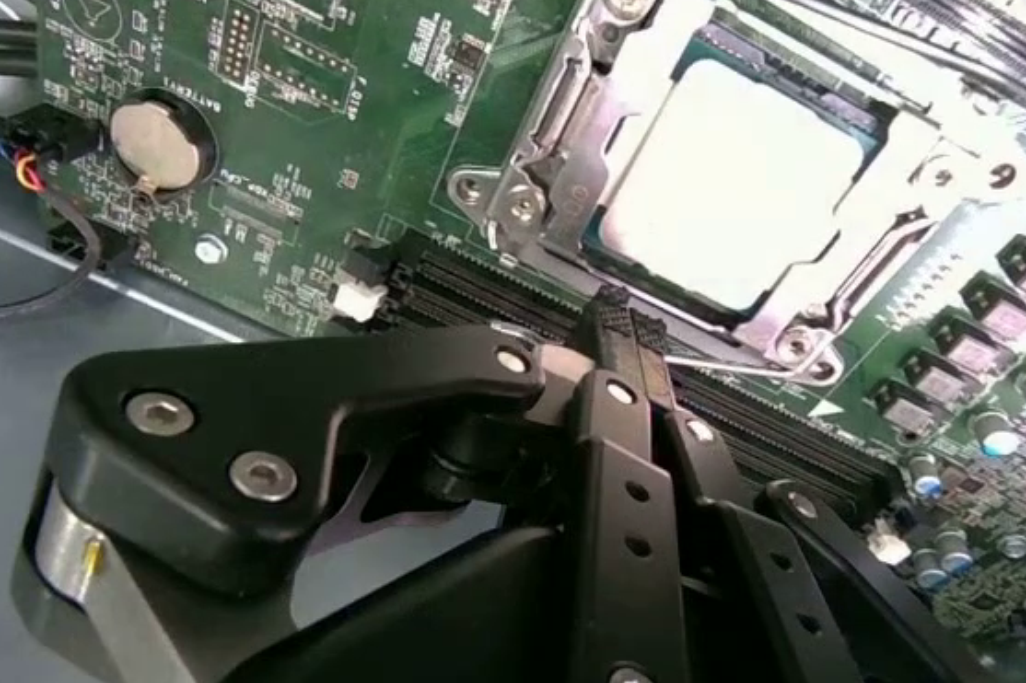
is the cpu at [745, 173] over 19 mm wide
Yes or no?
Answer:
Yes.
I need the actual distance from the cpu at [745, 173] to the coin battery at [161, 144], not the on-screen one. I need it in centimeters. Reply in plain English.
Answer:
The real-world distance between the cpu at [745, 173] and the coin battery at [161, 144] is approximately 12.5 cm.
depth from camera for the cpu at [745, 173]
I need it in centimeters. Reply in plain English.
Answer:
Measured from the camera, the cpu at [745, 173] is 14.3 cm away.
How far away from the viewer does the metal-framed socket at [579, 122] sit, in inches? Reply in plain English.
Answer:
In camera coordinates, the metal-framed socket at [579, 122] has a depth of 5.6 in.
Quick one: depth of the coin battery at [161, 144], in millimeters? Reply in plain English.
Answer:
The estimated depth of the coin battery at [161, 144] from the camera is 159 mm.
